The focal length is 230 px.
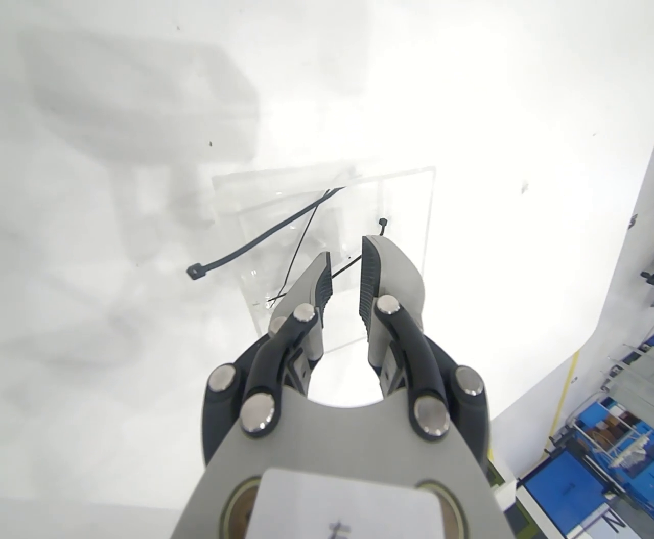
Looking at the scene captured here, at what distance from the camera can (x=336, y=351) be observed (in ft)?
0.639

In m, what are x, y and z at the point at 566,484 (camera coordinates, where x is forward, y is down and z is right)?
(3.492, 3.596, 3.407)

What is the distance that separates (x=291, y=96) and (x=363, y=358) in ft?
0.681

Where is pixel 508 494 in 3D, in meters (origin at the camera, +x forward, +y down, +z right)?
(1.439, 1.536, 1.022)

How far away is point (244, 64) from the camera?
9.5 centimetres

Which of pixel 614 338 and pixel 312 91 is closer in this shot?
pixel 312 91

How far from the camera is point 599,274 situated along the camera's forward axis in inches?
13.22

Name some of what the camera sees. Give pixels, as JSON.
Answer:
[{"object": "clear plastic tray", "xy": [403, 203]}]

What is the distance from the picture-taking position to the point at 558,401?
331.5 cm

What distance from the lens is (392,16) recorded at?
0.107 m

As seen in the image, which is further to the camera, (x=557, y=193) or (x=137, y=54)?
(x=557, y=193)

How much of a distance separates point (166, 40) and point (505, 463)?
215.69 inches

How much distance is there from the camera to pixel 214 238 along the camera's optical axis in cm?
12.0

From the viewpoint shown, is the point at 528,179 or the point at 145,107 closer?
the point at 145,107

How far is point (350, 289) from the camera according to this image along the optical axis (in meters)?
0.170

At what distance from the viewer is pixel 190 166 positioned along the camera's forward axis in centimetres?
10.3

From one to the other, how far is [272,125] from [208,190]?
0.044 m

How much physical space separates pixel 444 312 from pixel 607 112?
0.219 metres
